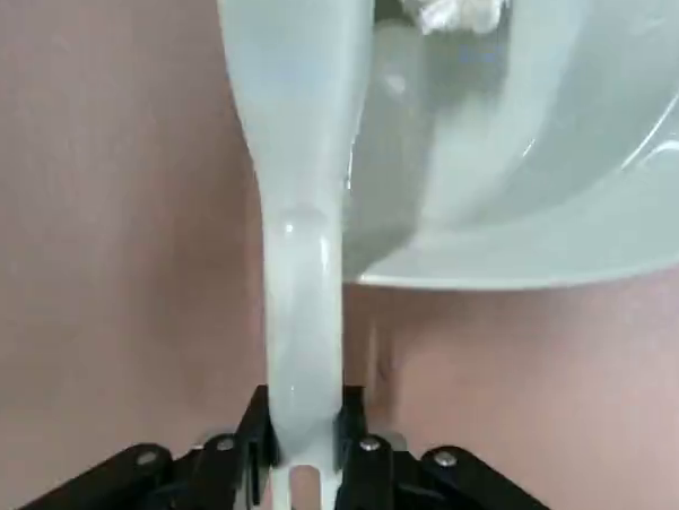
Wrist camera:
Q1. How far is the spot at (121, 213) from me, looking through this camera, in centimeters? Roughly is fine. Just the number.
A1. 16

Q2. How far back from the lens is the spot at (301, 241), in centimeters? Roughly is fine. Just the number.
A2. 12

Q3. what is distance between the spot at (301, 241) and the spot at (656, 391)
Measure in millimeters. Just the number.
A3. 182

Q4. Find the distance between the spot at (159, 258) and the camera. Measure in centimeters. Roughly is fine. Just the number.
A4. 17

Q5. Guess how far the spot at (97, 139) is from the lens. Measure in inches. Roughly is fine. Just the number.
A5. 6

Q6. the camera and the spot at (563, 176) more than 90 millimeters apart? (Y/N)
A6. Y

